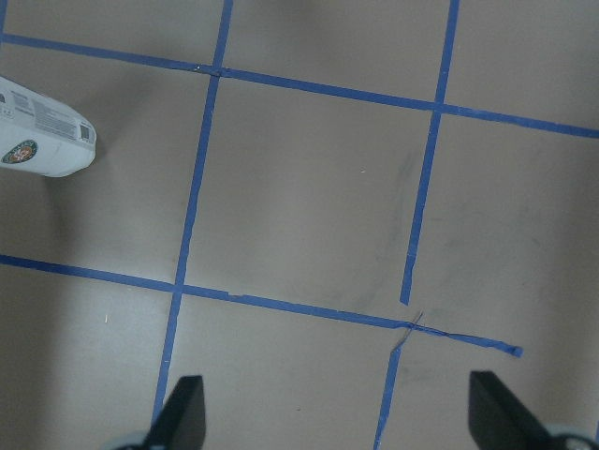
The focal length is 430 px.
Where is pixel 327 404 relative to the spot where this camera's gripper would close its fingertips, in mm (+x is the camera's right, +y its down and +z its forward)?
(17, 137, 315)

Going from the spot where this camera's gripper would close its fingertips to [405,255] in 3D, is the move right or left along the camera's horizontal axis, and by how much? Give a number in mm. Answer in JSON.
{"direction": "right", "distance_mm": 101}

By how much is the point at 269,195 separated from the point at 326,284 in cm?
11.5

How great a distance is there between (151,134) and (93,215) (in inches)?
4.26

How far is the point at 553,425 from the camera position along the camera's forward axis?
473 mm

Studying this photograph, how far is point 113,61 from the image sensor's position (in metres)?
0.469

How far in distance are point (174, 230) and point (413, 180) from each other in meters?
0.264

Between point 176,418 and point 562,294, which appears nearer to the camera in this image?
point 176,418

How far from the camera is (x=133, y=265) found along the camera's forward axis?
0.474 metres

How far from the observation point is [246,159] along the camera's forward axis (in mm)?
470

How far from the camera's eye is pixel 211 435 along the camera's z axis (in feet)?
1.566

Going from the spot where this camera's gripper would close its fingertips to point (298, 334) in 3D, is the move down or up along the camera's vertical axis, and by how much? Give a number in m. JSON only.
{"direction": "down", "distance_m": 0.059}

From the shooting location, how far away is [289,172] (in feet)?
1.540

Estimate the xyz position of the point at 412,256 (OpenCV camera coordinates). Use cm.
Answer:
(12.1, 3.2, 47.1)

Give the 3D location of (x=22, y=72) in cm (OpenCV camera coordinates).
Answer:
(-30.2, -16.7, 47.0)

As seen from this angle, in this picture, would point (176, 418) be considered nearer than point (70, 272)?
Yes

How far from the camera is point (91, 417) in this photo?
1.569 feet

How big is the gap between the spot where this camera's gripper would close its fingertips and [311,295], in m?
0.313

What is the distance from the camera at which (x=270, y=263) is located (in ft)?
1.549

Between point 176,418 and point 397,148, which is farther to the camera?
point 397,148

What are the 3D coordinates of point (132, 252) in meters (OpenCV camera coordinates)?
(-0.183, 0.028, 0.473)

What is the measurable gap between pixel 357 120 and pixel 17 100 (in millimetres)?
314

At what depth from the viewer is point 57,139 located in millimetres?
397

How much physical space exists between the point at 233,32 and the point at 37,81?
0.219 meters

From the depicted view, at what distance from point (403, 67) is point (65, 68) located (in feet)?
1.198
